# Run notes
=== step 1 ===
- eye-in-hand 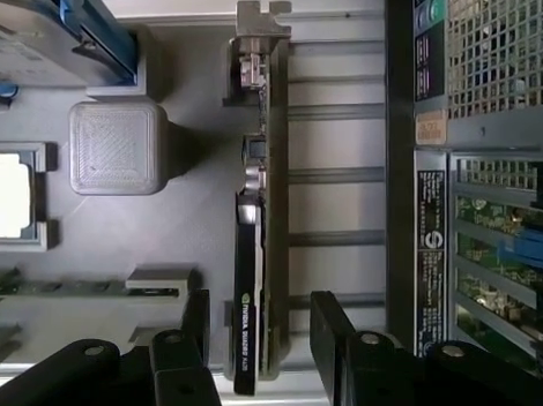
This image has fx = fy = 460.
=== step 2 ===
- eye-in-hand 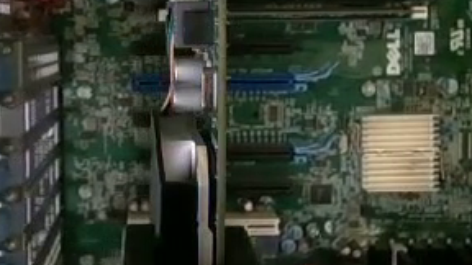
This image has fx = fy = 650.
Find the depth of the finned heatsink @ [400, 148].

0.370 meters

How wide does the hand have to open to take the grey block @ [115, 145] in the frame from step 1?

0.030 meters

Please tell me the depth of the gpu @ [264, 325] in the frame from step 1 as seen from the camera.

0.206 meters

